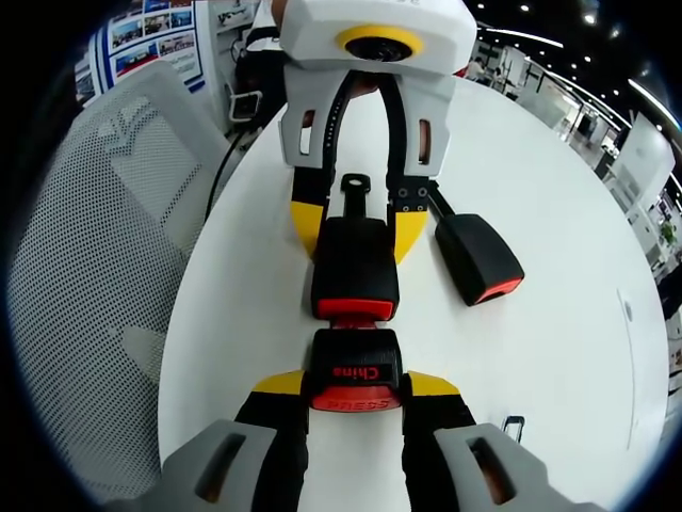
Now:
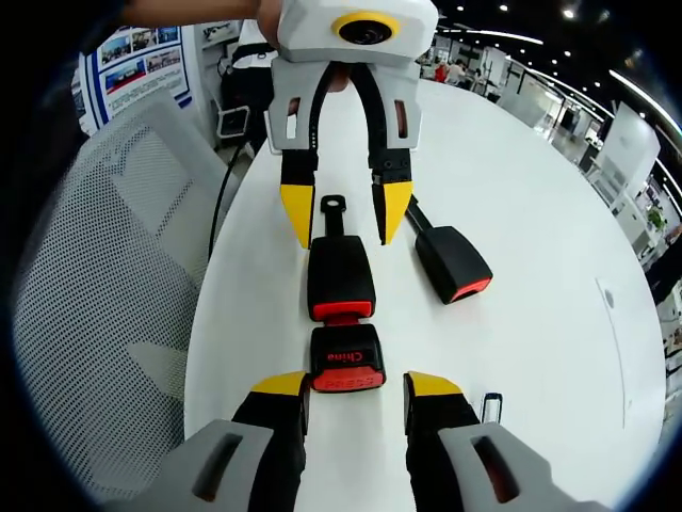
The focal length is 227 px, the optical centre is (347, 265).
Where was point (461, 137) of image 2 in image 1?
[482, 128]
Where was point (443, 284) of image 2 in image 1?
[468, 282]
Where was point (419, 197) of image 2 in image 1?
[440, 182]
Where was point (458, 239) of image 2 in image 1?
[486, 230]
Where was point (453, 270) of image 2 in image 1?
[481, 266]
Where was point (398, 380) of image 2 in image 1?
hidden
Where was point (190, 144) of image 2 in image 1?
[192, 117]
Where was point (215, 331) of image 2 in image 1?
[202, 320]
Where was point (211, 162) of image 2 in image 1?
[214, 137]
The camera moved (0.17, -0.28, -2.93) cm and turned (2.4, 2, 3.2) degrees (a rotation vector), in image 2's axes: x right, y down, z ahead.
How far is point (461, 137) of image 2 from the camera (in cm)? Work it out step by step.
Same point in image 1: (482, 128)
Lens distortion: too large to triangulate
Depth by eye: about 42.5 cm
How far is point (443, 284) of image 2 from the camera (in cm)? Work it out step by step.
Same point in image 1: (468, 282)
Lens distortion: too large to triangulate
Depth by eye: about 18.1 cm
